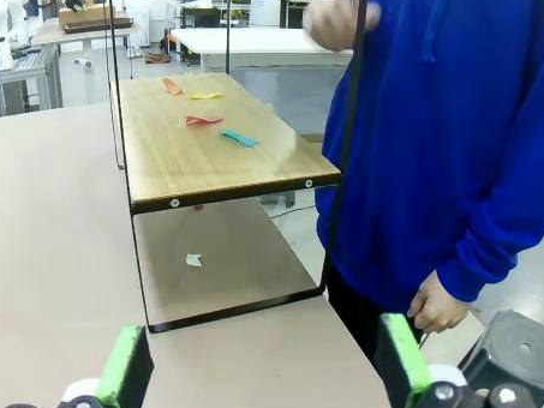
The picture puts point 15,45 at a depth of 241.8 centimetres.
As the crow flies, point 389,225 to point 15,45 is 287.3 centimetres.
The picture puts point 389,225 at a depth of 54.9 centimetres.
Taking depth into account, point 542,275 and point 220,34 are 204.5 centimetres apart.
